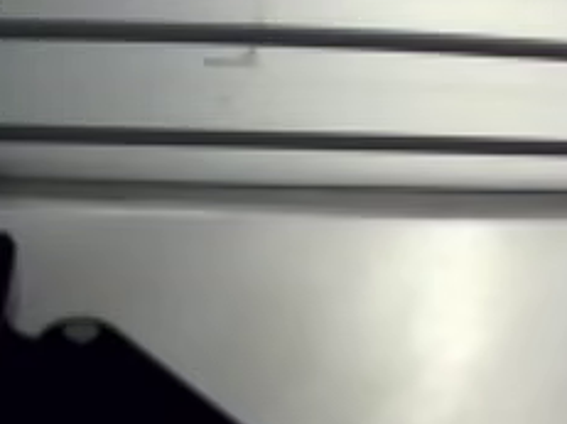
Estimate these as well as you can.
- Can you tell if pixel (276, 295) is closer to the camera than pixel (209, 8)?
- nope
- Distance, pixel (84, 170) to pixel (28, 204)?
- 2.9 cm
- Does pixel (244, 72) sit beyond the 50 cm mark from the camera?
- nope
